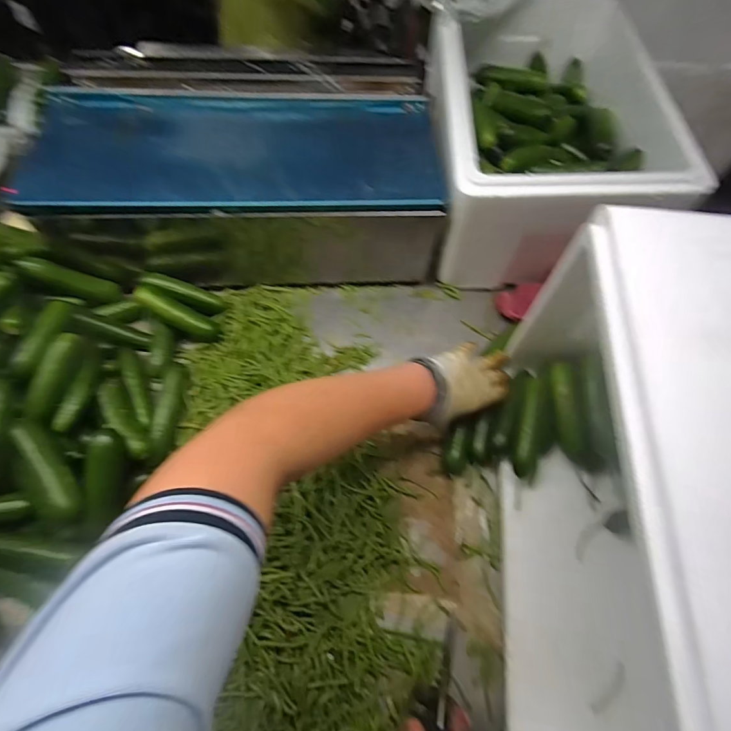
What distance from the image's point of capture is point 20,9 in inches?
38.73

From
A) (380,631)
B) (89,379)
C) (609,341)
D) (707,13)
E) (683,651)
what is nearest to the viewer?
(683,651)

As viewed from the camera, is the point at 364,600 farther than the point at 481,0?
No

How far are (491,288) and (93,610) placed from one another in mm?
600

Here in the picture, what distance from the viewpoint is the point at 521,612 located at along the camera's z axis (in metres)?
0.424

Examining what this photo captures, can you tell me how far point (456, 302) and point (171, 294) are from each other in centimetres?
40.5

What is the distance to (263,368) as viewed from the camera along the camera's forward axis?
0.528 m

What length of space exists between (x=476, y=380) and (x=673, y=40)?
1148 millimetres

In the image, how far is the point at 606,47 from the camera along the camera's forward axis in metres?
0.622

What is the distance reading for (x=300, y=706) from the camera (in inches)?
15.02

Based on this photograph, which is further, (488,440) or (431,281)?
(431,281)

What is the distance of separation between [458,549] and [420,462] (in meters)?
0.107

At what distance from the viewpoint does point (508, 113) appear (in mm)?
594

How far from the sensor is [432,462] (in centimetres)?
50.6

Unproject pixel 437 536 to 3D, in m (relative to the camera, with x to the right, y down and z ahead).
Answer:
(0.086, 0.202, 0.472)

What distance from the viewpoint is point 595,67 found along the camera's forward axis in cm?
64.4

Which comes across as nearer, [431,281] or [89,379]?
[89,379]

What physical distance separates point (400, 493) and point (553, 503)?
17.9 cm

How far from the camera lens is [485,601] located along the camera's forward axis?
44.9 centimetres

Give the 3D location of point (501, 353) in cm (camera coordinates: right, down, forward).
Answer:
(17.8, -1.6, 52.0)

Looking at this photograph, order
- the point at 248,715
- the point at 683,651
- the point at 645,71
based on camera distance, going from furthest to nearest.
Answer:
the point at 645,71 > the point at 248,715 > the point at 683,651

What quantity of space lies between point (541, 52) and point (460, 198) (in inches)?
17.08

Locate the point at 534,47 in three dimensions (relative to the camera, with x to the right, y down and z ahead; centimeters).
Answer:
(28.5, -53.7, 66.3)
